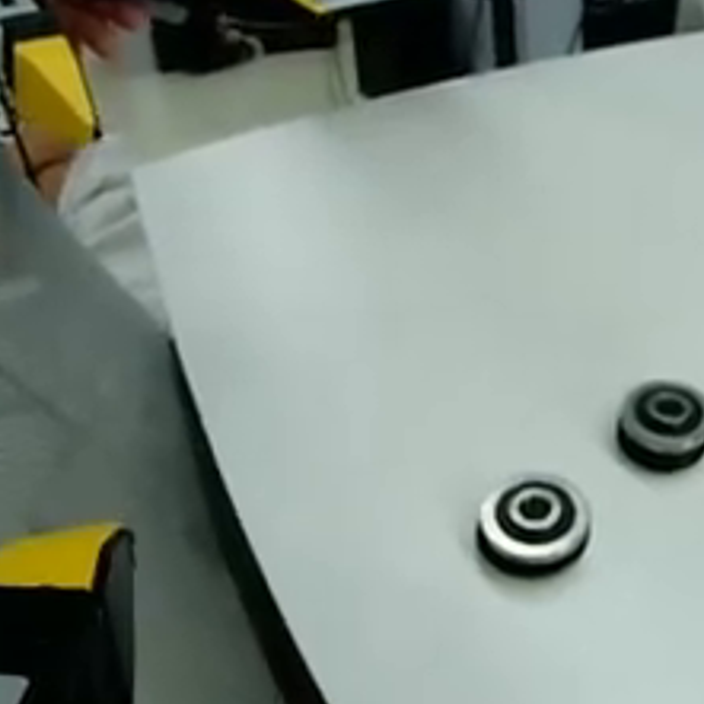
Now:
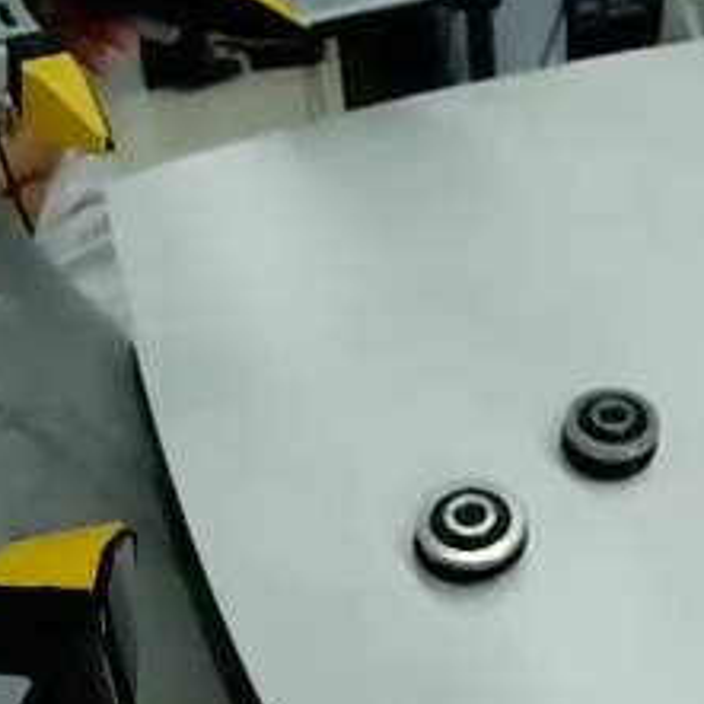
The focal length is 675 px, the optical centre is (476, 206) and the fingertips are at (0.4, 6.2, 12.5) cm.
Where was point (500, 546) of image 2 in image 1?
[565, 540]
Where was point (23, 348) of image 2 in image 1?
[49, 334]
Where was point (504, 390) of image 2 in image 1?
[550, 384]
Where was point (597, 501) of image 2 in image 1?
[655, 494]
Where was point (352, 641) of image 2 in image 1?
[419, 637]
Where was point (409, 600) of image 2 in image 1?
[475, 595]
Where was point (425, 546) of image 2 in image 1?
[489, 540]
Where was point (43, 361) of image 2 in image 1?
[69, 347]
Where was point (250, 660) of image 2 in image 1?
[308, 653]
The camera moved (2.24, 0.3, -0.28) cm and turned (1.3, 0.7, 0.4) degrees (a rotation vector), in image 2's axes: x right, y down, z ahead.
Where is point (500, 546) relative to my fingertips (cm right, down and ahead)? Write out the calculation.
Same point in image 1: (565, 540)
Lens distortion: too large to triangulate
Depth ≈ 22.5 cm
Right of the camera ≈ 0.9 cm
Down from the camera ≈ 12.5 cm
Offset = (right, down, depth) − fingertips = (0.9, 12.5, 22.5) − (0.4, 6.2, 12.5) = (0.5, 6.3, 10.0) cm
Between the fingers? no
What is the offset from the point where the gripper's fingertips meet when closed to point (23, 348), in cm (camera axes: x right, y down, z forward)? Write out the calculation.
Same point in image 1: (49, 334)
Lens distortion: too large to triangulate
Depth ≈ 26.4 cm
Right of the camera ≈ -21.5 cm
Down from the camera ≈ 6.8 cm
Offset = (right, down, depth) − fingertips = (-21.5, 6.8, 26.4) − (0.4, 6.2, 12.5) = (-21.9, 0.6, 13.9) cm
Between the fingers? no
